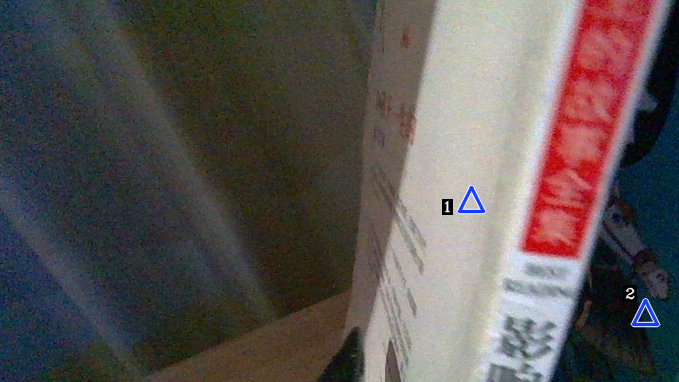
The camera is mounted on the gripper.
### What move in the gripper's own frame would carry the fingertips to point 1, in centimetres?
right by 0.6 centimeters, up by 4.5 centimeters and back by 2.1 centimeters

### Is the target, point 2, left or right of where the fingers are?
right

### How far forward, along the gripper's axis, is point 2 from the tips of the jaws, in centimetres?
1.2 centimeters

